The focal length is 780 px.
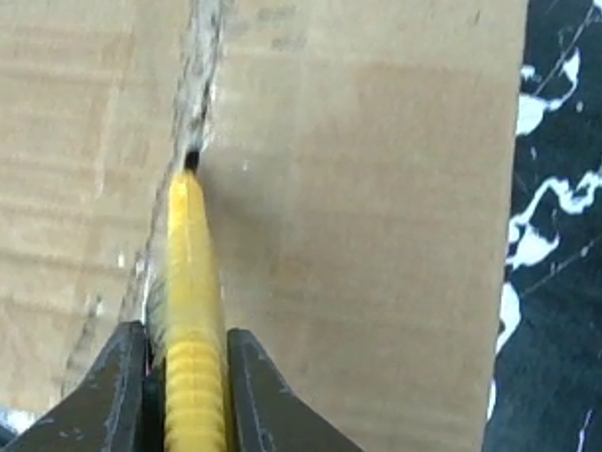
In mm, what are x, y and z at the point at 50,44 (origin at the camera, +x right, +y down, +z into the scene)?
(-72, -52, 215)

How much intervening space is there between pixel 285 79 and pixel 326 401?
0.08 meters

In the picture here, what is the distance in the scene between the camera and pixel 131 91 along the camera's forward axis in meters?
0.21

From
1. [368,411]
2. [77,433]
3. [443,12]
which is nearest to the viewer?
[77,433]

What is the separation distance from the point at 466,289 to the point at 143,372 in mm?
91

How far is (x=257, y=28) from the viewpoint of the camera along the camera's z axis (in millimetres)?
206

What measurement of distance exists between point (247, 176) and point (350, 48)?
0.04 metres

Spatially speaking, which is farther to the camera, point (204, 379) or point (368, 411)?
point (368, 411)

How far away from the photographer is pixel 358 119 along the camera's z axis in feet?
0.65

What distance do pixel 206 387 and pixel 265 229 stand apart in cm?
8.6

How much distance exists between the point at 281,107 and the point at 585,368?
8.83 inches

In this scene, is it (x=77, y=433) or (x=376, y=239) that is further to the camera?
(x=376, y=239)

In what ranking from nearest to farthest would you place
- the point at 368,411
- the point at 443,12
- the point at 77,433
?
the point at 77,433
the point at 368,411
the point at 443,12

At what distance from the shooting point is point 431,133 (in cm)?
19.7

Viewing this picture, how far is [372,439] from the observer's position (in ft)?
0.57

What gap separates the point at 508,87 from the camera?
0.646 ft

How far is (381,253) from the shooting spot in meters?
0.19

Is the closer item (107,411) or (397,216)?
(107,411)

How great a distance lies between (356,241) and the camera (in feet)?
0.62

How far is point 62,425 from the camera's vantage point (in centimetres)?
9.3

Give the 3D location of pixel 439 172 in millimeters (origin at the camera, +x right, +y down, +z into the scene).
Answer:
(33, -13, 195)

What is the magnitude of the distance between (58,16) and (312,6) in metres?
0.07

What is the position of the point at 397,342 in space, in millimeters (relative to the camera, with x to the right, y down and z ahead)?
(22, 27, 181)
